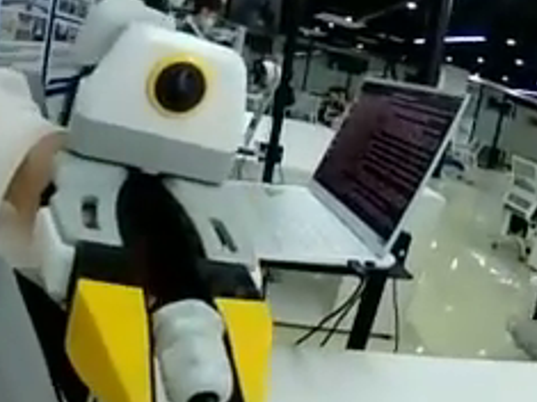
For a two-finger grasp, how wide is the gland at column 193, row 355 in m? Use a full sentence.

The true width of the gland at column 193, row 355 is 0.02m.

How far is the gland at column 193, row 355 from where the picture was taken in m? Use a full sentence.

The gland at column 193, row 355 lies at roughly 0.13m from the camera.

